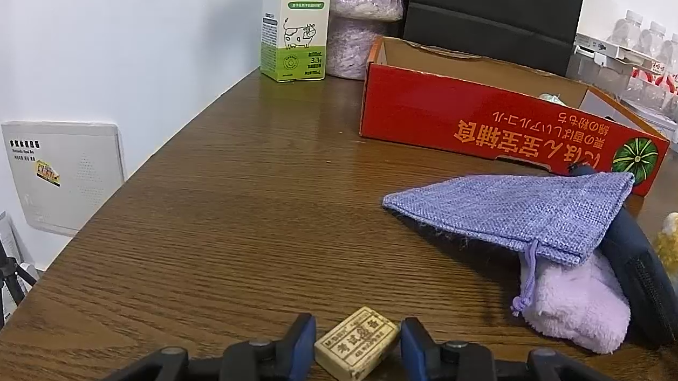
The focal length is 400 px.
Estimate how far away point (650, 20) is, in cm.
53.9
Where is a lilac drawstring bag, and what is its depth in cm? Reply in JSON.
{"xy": [512, 209], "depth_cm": 21.4}
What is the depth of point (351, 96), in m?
0.483
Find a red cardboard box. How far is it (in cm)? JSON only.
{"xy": [496, 123], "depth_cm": 34.4}
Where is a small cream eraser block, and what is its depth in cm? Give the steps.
Pixel: (356, 346)
Edges: (329, 373), (381, 314)
Apparent size = √((381 − 329)² + (373 − 314)²) = 79 px
Physical size ≈ 3.2 cm
Depth = focal length × physical size / apparent size = 400 × 3.2 / 79 = 16.2 cm
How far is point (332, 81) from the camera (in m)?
0.537
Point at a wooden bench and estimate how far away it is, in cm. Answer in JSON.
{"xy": [232, 225], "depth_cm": 23.5}
